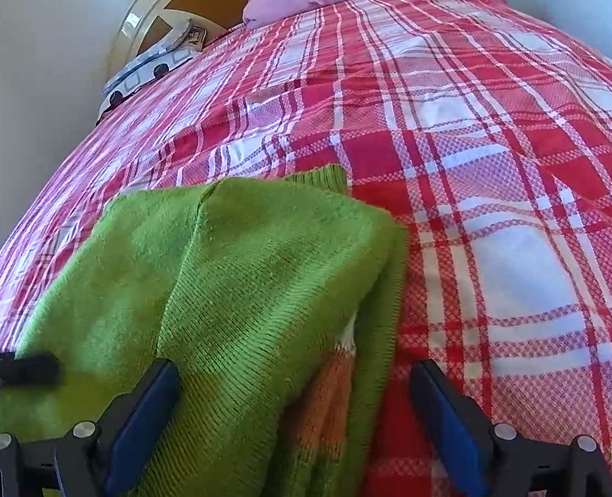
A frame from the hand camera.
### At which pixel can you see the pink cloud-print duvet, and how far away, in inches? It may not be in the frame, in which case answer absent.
absent

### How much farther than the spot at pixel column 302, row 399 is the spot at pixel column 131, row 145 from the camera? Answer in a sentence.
Measured from the camera, the spot at pixel column 131, row 145 sits behind the spot at pixel column 302, row 399 by 16.8 inches.

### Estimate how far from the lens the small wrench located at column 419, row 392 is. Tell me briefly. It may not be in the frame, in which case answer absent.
absent

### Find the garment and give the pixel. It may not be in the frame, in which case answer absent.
column 237, row 312

